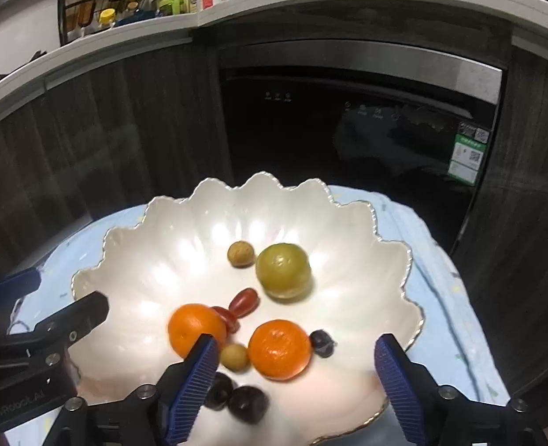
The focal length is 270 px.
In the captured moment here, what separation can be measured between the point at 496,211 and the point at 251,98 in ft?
1.704

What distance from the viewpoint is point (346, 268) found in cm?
23.4

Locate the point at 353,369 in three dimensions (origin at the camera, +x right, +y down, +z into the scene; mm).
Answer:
(54, 98, 159)

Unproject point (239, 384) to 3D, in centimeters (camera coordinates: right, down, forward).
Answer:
(-2.8, 11.9, 17.5)

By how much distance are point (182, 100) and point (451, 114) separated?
58.0cm

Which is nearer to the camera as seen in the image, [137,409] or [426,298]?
[137,409]

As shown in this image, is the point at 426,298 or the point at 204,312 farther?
the point at 426,298

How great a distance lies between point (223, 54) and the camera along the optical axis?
55.1cm

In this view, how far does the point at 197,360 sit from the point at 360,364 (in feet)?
0.397

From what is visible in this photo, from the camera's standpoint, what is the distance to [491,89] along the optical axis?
223 mm

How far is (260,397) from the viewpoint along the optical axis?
5.88 inches

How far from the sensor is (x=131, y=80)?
19.20 inches

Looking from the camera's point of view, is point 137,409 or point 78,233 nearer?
point 137,409

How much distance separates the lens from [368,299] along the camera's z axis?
0.199 metres

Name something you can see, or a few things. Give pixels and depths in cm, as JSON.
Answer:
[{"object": "dark plum", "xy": [248, 403], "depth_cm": 14.3}]

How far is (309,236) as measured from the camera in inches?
10.60

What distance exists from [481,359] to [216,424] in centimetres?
22.1

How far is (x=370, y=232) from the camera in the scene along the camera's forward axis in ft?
0.724
